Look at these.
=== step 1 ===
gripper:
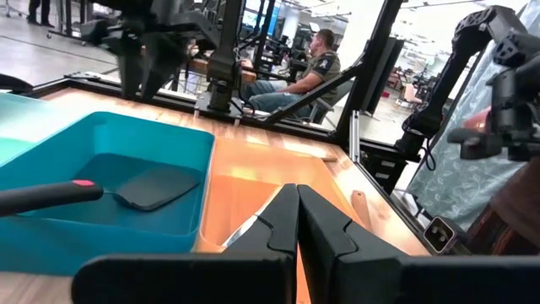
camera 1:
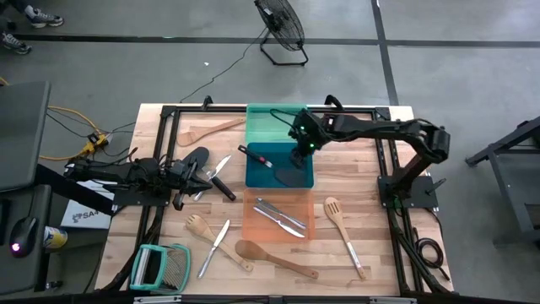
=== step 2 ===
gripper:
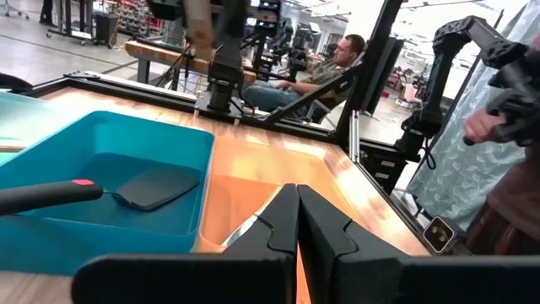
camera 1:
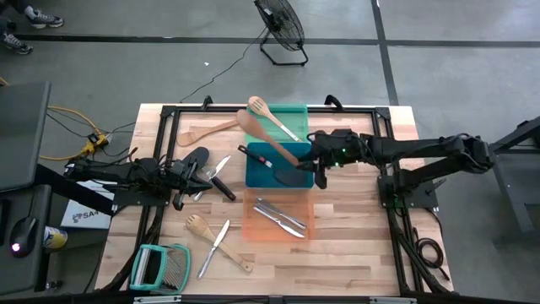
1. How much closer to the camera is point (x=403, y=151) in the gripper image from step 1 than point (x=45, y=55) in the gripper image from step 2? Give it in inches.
84.0 inches
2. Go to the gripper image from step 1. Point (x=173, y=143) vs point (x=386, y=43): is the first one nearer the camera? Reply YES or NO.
YES
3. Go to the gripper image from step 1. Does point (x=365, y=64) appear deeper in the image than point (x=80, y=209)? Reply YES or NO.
YES
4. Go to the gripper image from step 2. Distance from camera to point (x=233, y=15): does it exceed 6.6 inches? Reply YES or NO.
YES
